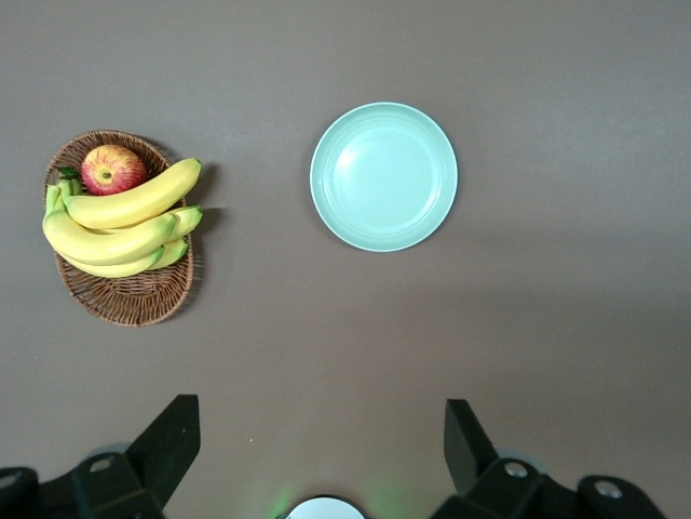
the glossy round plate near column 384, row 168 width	199 mm
